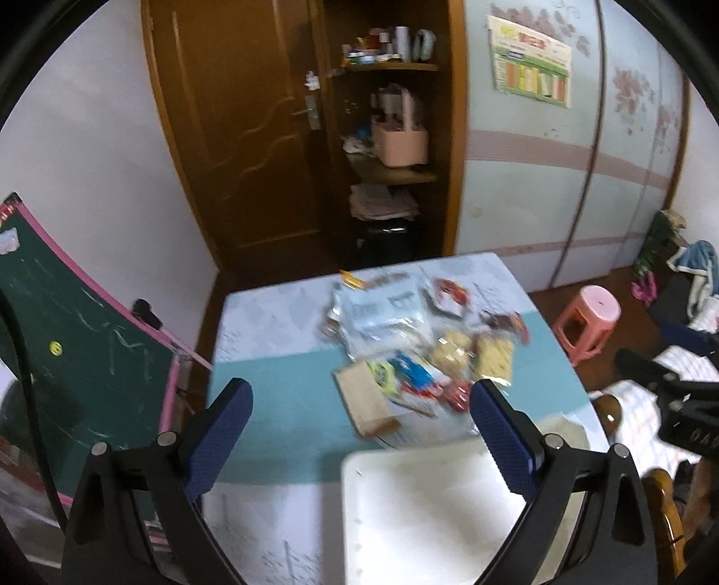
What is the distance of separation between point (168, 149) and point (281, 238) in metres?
0.88

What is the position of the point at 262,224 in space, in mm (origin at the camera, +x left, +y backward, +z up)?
(557, -1498, 468)

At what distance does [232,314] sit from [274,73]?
117.8cm

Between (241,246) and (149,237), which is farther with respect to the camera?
(241,246)

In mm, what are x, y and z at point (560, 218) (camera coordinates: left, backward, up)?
(-969, -1011, 414)

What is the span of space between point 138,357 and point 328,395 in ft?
1.62

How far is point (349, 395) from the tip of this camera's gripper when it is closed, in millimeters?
272

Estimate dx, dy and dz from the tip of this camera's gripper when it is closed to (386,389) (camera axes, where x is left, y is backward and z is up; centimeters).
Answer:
(-4.3, -26.1, -9.0)

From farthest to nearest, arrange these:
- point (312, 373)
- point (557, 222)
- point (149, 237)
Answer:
point (557, 222) > point (149, 237) > point (312, 373)

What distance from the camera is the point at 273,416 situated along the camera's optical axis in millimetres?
384

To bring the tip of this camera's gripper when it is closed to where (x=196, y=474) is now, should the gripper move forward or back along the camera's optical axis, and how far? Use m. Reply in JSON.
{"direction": "back", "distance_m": 0.070}

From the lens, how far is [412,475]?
30.1 cm

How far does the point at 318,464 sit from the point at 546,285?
1.58m

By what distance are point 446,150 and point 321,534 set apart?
101.7cm

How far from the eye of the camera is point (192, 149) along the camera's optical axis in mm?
1088

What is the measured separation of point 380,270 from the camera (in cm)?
59.8

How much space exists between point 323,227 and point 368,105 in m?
0.76

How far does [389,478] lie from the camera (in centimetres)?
30.3

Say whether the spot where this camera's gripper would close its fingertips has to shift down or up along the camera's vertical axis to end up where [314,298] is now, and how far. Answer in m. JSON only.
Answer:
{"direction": "up", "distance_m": 0.047}

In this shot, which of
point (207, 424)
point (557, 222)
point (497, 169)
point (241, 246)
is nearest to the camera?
point (207, 424)

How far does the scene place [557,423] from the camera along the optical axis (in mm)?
284

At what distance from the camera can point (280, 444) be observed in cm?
35.2

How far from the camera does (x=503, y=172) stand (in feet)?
2.74

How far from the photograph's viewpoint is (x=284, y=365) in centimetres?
44.7

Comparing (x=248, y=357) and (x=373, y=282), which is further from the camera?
(x=373, y=282)

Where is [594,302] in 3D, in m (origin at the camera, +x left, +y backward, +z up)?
(-1.064, -0.903, 0.012)

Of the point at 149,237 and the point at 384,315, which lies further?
the point at 149,237
